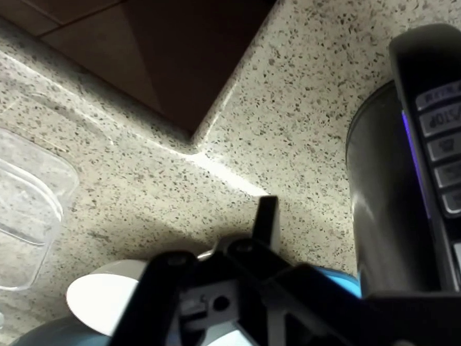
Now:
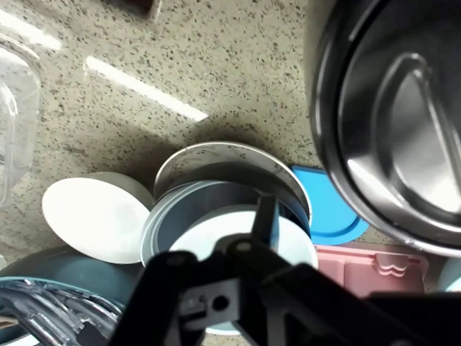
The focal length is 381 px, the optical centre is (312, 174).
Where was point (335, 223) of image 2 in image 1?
hidden
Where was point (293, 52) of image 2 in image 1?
[317, 183]
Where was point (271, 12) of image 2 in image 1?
[303, 153]
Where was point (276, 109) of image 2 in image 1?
[294, 222]
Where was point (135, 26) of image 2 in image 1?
[179, 150]
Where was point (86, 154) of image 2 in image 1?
[109, 240]
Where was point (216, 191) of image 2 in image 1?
hidden
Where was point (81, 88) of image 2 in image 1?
[117, 190]
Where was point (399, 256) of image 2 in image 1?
hidden
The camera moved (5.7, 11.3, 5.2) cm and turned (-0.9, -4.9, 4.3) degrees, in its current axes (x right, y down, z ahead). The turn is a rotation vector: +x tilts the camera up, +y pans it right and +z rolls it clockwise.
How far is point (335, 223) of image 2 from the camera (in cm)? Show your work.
Match in image 1: hidden, so can't triangulate
Depth ≈ 46.0 cm
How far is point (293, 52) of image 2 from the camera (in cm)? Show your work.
Match in image 1: (317, 183)
Lens distortion: small
With the camera's turn undone = (317, 183) rotated by (0.9, 4.9, -4.3) degrees = (350, 175)
Shift in y = 175 − 52 = 123 px
Pixels from centre = 175 − 174 = 1 px
Depth = (focal length × move down − pixels from centre × move ahead) ÷ shift = (381 × 11.3 − 1 × 5.2) ÷ 123 = (4305.3 − 5.2) ÷ 123 = 4300.1 ÷ 123 = 35.0 cm
